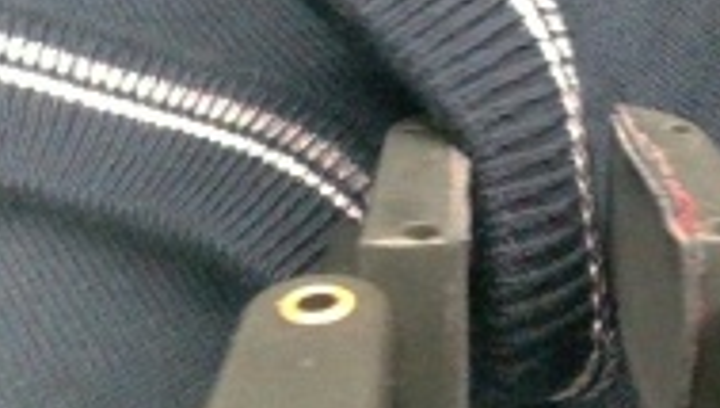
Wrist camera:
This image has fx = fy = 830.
Q: Does the spot at x=691, y=139 fall at a range of less than 0.05 m from the camera? Write 1 for yes and 0 for no.
A: 0
Q: Does the spot at x=123, y=242 lie beyond 0.2 m of the camera? Write 1 for yes and 0 for no.
A: 0
Q: How do the spot at x=360, y=322 and the spot at x=24, y=371 compare, which is closer to the camera?
A: The spot at x=360, y=322 is the nearer one.
Q: What depth does the camera see the spot at x=276, y=261 at?
A: It's roughly 0.111 m from the lens.
Q: How far from the camera would you say the spot at x=207, y=318 is?
A: That's 0.111 m.
Q: What's the camera depth reading for the spot at x=569, y=173?
A: 0.100 m from the camera.
